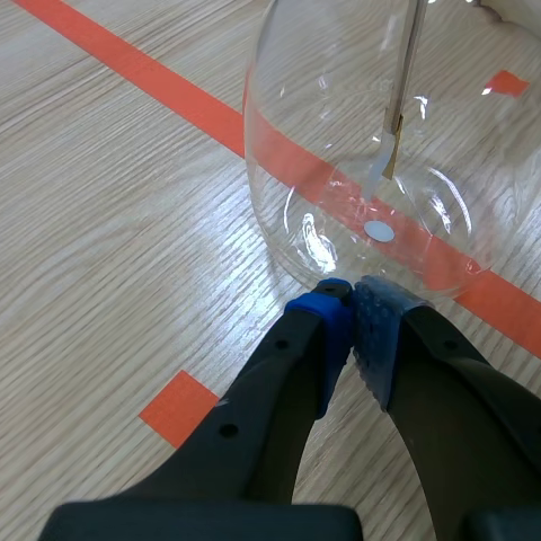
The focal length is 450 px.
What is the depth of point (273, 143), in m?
0.200
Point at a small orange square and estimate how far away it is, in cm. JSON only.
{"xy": [180, 406], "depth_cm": 14.3}
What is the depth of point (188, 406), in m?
0.143
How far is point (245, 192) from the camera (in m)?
0.186
